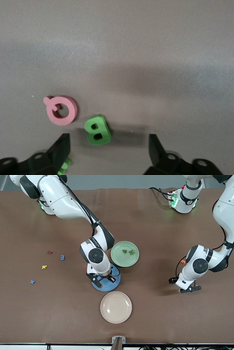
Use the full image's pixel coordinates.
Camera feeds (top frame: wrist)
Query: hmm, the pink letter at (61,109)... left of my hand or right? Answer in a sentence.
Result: Relative to the end effector, the pink letter at (61,109) falls on the left.
